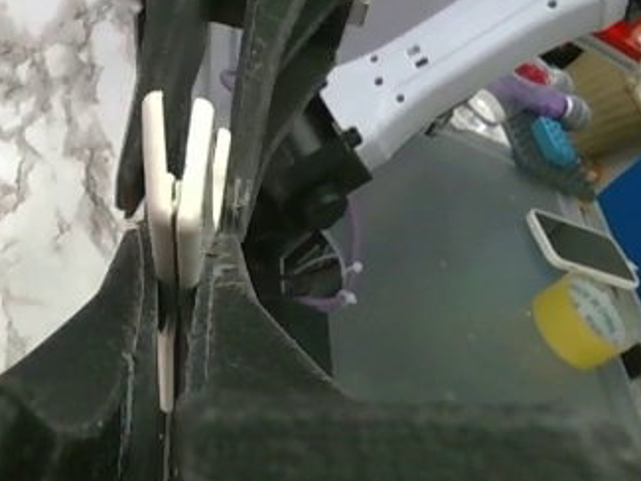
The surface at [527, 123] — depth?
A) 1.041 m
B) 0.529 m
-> A) 1.041 m
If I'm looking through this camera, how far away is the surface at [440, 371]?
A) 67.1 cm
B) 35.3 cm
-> A) 67.1 cm
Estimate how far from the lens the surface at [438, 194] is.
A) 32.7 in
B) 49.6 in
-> A) 32.7 in
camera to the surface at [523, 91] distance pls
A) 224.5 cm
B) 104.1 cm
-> B) 104.1 cm
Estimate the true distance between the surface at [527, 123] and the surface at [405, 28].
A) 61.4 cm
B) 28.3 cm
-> B) 28.3 cm
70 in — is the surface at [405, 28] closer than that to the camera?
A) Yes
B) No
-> A) Yes
